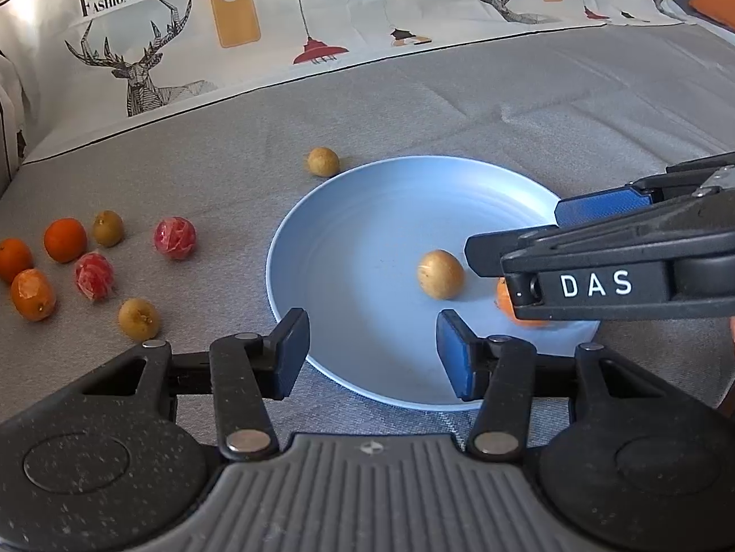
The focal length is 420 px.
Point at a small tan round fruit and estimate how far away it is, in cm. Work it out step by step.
Location: (442, 277)
Endpoints: (441, 250), (441, 299)
Span in the image = 299 - 250 = 49 px
Actual span ~ 2.8 cm
Depth = focal length * actual span / span in the image = 420 * 2.8 / 49 = 24.0 cm
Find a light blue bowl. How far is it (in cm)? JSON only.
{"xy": [344, 254], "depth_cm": 27.0}
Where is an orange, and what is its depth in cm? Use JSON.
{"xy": [63, 238], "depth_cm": 26.5}
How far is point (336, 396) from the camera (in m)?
0.197
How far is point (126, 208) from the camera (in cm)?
32.4
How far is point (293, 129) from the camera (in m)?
0.408
